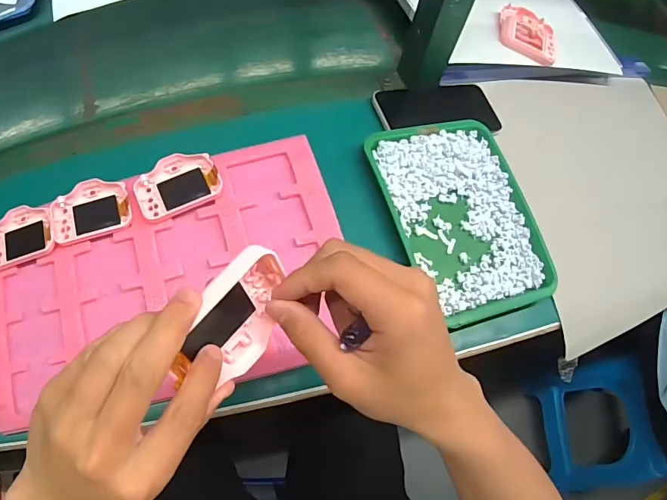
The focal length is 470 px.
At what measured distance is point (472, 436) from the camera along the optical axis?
10.57 inches

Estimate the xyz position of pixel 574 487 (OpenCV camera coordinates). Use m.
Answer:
(0.721, 0.609, 1.064)

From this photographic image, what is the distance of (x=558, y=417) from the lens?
108.0 centimetres

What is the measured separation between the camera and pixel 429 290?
0.796ft

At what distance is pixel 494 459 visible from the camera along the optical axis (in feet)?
0.909

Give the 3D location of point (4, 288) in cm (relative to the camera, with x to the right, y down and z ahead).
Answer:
(-32.6, 3.1, 38.3)

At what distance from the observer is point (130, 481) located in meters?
0.179

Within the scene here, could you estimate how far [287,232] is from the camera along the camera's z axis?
17.72 inches

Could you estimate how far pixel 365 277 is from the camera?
0.230m

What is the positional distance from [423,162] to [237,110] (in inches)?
8.29

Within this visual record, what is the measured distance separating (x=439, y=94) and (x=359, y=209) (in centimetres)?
21.0

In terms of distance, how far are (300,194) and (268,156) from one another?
56mm

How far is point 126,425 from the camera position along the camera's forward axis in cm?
18.3

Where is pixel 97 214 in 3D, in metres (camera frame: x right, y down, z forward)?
(-0.233, -0.040, 0.424)

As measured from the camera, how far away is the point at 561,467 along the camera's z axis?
1.048m
